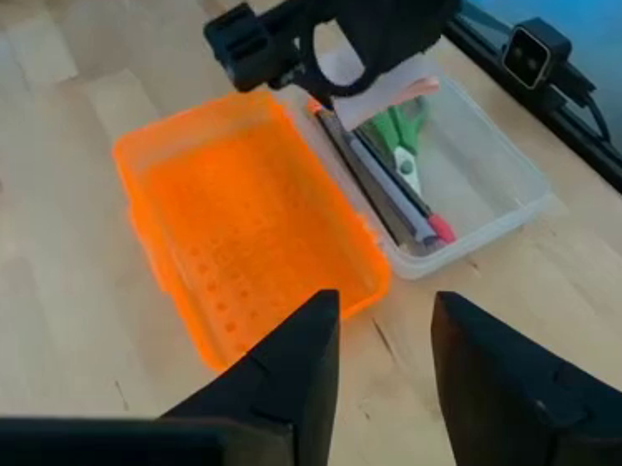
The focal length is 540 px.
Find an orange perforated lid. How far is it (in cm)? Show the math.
Pixel: (255, 237)
Edge pixels: (149, 263), (334, 184)
Size in pixels = sqrt((334 - 149)^2 + (263 - 184)^2) = 201 px
Real size ≈ 14.8 cm
Depth = focal length * real size / size in pixels = 540 * 14.8 / 201 = 39.8 cm
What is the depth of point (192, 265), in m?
0.392
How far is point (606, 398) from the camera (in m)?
0.063
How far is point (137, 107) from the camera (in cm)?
48.5
